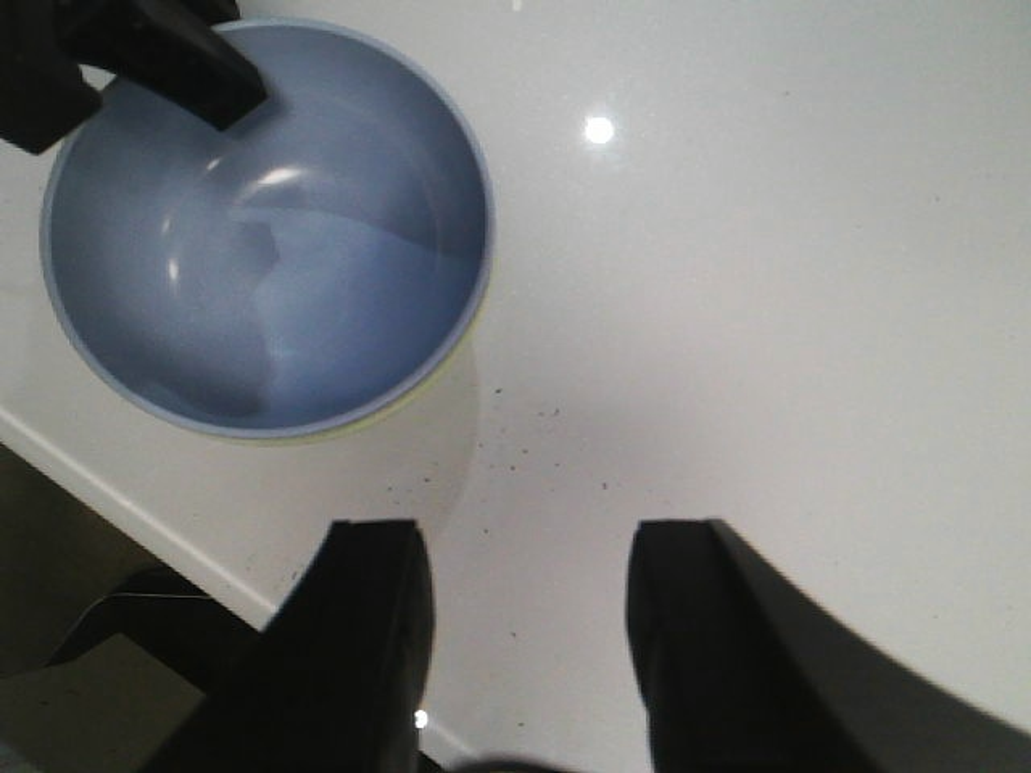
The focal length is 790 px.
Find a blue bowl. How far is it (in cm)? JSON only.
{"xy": [266, 226], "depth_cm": 30.3}
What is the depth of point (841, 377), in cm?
30.6
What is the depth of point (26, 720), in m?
0.677
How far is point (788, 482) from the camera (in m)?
0.295
